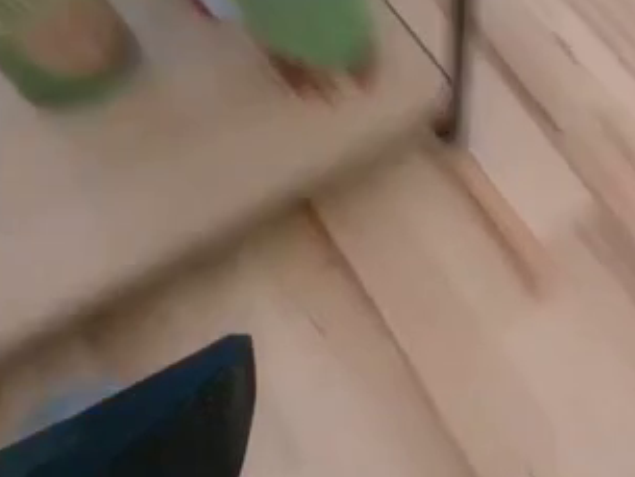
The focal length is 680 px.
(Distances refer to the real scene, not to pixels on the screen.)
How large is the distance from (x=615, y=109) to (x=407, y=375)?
201 mm

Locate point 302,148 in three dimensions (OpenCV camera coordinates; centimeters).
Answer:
(-0.6, -4.5, 35.1)

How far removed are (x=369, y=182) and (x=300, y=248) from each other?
55mm

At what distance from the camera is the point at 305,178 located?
0.347 m

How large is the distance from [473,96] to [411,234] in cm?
9.8

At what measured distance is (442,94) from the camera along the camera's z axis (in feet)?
1.154

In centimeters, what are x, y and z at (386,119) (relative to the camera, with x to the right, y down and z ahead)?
(3.7, -6.1, 35.0)

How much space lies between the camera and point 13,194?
0.367m

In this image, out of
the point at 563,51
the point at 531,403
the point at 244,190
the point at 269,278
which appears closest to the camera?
the point at 531,403

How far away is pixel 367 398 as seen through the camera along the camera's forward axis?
13.21 inches

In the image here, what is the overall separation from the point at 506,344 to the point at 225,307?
0.149 m

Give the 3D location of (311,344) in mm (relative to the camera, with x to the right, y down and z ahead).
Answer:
(-2, 55, 353)

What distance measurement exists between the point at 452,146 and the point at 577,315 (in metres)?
0.121

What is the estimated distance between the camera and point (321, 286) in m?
0.365

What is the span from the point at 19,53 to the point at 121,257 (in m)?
0.108

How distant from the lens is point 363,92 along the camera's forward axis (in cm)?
35.8

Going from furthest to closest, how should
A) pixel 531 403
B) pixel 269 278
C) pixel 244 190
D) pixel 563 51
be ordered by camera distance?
1. pixel 563 51
2. pixel 269 278
3. pixel 244 190
4. pixel 531 403

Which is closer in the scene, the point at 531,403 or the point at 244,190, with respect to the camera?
the point at 531,403

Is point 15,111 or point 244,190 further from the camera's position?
point 15,111

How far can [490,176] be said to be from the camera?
37.5 cm

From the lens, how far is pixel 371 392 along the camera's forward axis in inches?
13.24

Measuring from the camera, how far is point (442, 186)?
378 mm

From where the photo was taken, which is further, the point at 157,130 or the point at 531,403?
the point at 157,130
